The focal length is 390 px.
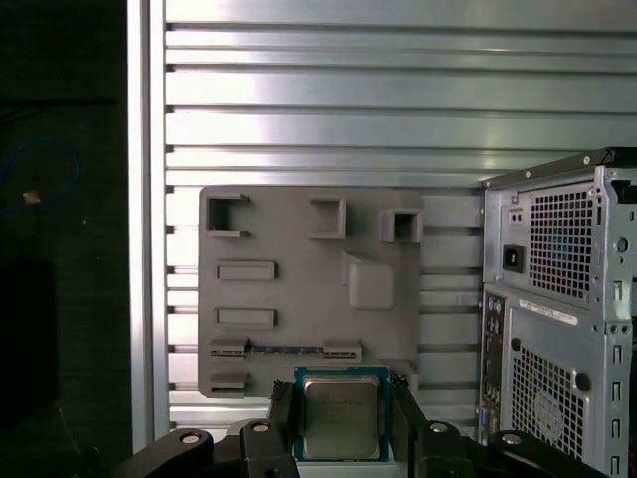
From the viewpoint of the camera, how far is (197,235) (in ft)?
1.287

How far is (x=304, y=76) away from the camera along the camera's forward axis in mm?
389

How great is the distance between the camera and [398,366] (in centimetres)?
38.6

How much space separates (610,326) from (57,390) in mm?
1472

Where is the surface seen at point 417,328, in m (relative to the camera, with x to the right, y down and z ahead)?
(0.099, 0.085, 0.396)

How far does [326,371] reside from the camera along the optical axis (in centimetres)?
15.3

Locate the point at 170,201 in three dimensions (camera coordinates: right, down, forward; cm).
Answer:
(-14.8, -4.2, 39.1)

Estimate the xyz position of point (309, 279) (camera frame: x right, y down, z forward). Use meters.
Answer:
(-0.010, 0.035, 0.390)

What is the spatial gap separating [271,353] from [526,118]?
0.347 meters

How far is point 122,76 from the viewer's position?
1197 mm

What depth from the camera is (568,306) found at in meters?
0.273

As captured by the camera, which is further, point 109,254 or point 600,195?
point 109,254

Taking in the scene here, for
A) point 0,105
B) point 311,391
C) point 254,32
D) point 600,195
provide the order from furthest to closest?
point 0,105 > point 254,32 > point 600,195 > point 311,391

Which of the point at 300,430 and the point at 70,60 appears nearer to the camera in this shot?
the point at 300,430

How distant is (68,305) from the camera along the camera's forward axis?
1221mm

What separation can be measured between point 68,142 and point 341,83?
1152mm

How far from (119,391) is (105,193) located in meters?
0.626

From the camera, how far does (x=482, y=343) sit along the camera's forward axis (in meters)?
0.390

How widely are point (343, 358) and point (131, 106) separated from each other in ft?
1.051

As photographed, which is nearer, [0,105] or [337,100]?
[337,100]

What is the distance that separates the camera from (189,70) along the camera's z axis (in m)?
0.387

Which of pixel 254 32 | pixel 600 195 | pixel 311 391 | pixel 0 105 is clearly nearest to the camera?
pixel 311 391

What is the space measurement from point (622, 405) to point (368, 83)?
32.9cm
